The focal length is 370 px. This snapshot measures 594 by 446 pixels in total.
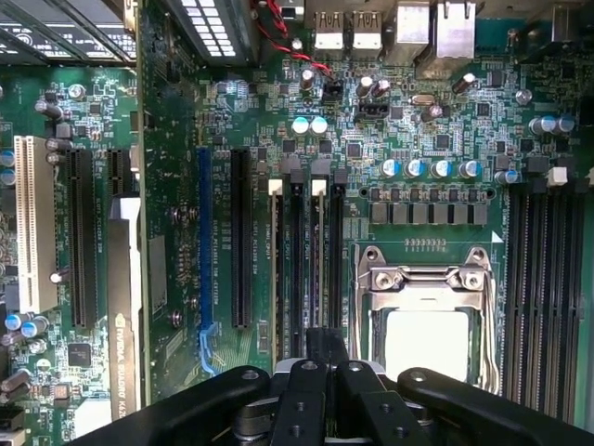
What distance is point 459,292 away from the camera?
0.19 m

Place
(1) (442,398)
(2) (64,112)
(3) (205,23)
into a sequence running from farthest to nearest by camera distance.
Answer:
1. (2) (64,112)
2. (3) (205,23)
3. (1) (442,398)

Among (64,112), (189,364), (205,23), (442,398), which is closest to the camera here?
(442,398)

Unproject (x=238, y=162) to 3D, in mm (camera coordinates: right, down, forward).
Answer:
(-29, -33, 185)

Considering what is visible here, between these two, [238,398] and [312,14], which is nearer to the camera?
[238,398]

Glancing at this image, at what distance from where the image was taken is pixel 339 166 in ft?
0.62

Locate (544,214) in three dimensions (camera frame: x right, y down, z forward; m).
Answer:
(0.129, -0.007, 0.188)

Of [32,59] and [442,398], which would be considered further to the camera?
[32,59]

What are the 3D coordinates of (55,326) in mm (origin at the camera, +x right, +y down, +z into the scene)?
(-128, 53, 192)

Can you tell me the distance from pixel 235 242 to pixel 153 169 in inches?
2.84

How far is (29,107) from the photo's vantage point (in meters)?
0.18

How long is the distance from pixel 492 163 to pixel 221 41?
146 mm

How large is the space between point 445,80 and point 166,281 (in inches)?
6.51

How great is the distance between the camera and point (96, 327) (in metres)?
0.19

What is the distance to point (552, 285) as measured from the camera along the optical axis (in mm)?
191

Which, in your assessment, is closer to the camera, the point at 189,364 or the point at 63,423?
the point at 189,364

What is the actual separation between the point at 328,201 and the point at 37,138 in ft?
0.47

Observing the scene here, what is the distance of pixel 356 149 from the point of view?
0.615 feet

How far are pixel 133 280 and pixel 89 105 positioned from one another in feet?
0.38

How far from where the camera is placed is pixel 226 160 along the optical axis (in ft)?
0.62

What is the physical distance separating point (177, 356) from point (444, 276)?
5.26 inches

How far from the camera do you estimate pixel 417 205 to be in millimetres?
184

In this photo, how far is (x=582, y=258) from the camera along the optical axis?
0.19 meters
